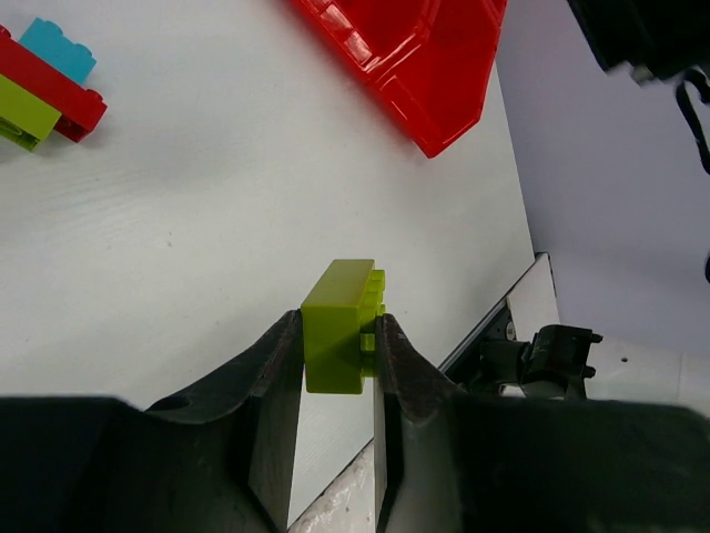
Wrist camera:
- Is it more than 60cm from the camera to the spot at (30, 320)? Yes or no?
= no
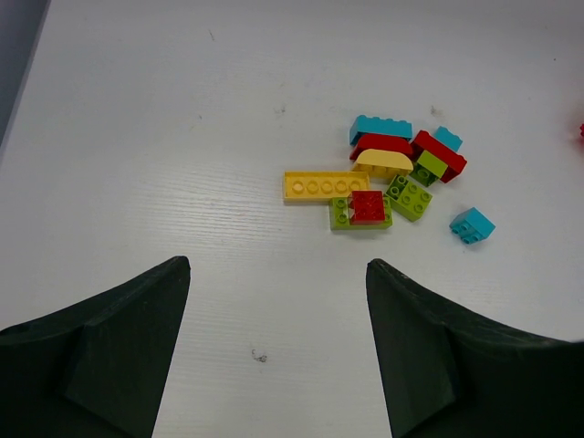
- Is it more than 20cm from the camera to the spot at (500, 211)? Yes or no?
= yes
